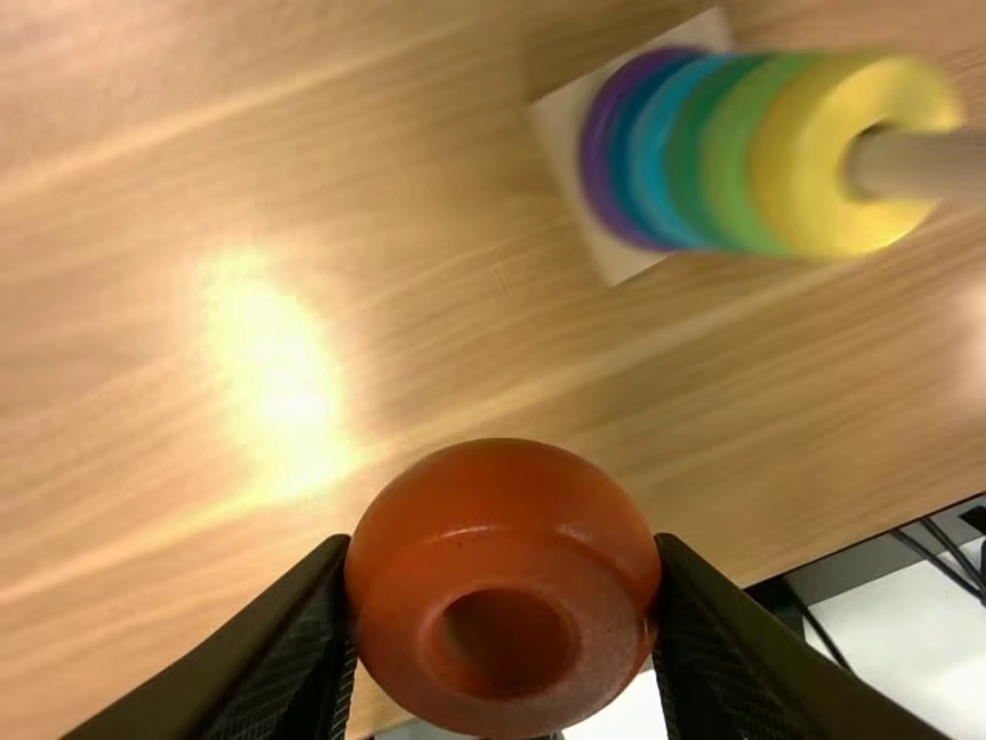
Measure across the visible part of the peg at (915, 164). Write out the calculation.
Actual size ~ 1.4 cm
Edge pixels: (914, 199), (917, 133)
Size in pixels = sqrt((917 - 914)**2 + (199 - 133)**2) = 66 px
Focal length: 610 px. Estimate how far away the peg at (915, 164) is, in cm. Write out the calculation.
Depth = focal length * actual size / size in pixels = 610 * 1.4 / 66 = 12.9 cm
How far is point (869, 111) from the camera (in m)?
0.135
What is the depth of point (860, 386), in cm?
33.7
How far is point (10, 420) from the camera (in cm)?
26.1
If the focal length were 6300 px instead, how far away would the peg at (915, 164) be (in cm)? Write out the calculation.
Depth = focal length * actual size / size in pixels = 6300 * 1.4 / 66 = 133.6 cm
